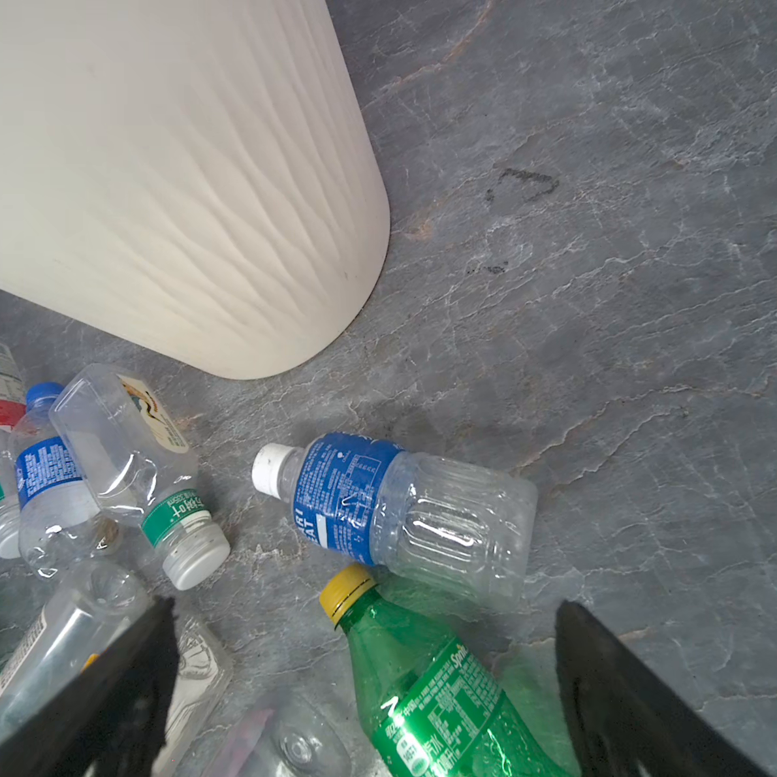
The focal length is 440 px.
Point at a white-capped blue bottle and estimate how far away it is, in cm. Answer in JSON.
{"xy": [425, 515], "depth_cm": 21.4}
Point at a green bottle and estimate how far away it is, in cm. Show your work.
Pixel: (443, 725)
Edge pixels: (374, 745), (477, 661)
Span in the image = sqrt((477 - 374)^2 + (745 - 661)^2) = 133 px
Real span: about 5.8 cm
Distance = focal length * real span / span in the image = 440 * 5.8 / 133 = 19.2 cm
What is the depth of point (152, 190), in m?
0.170
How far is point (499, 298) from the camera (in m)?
0.297
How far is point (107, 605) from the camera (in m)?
0.295
